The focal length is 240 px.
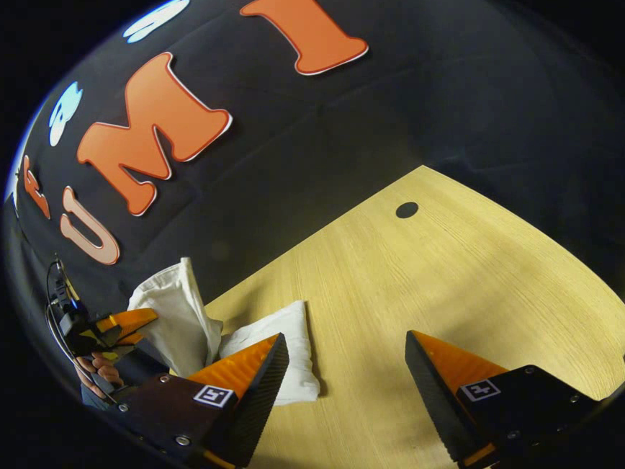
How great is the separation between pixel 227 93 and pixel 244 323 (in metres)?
0.572

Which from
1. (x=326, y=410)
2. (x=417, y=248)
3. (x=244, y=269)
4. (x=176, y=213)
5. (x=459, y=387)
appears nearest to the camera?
(x=459, y=387)

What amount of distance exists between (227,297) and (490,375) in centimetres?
70.5

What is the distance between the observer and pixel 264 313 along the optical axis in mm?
493

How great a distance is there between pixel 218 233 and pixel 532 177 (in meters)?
0.864

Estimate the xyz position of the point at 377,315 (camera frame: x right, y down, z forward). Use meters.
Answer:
(0.097, 0.141, 0.322)

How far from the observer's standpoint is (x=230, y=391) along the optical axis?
0.238ft

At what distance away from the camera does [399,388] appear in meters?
0.212

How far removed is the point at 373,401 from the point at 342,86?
60.1 centimetres

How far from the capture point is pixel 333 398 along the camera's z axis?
24.9cm

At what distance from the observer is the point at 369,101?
398 mm

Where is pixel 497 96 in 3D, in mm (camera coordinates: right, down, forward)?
(385, -351, 284)

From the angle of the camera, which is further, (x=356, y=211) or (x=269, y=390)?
(x=356, y=211)

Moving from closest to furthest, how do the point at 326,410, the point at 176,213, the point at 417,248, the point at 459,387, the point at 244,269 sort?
the point at 459,387
the point at 326,410
the point at 417,248
the point at 176,213
the point at 244,269

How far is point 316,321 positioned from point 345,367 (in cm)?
11.9

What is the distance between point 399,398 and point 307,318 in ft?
0.787

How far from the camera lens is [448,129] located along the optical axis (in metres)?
0.453

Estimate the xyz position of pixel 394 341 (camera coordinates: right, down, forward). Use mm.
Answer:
(110, 169, 270)

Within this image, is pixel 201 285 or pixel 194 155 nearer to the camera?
pixel 194 155

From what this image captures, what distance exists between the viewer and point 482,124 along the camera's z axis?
14.94 inches

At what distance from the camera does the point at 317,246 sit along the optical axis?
564 mm

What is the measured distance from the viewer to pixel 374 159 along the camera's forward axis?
49.9 cm
